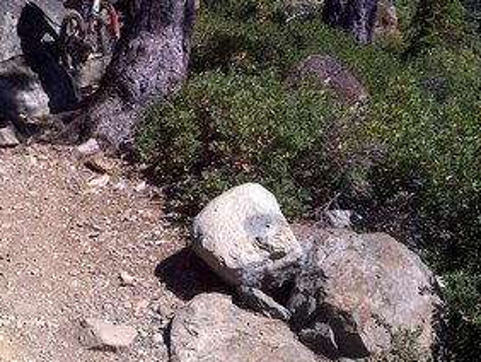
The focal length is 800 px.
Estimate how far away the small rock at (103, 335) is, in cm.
403.1
